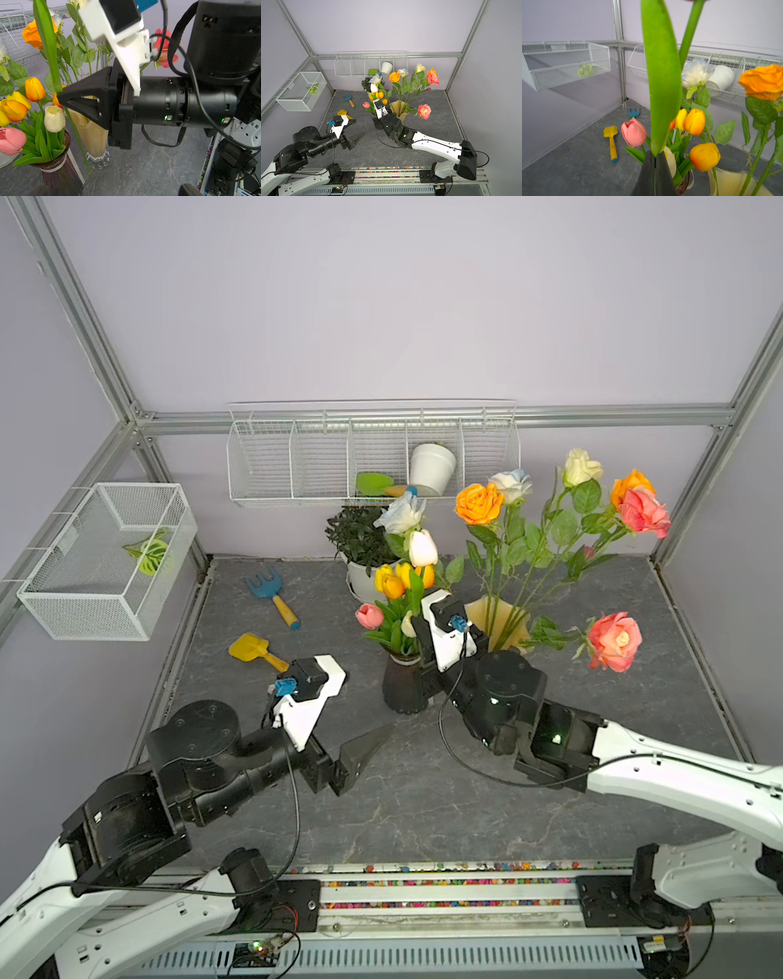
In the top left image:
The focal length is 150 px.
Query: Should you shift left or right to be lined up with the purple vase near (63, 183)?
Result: For the purple vase near (63, 183), it's left.
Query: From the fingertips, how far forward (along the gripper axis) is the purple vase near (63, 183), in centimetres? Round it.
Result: 19cm in the pointing direction.
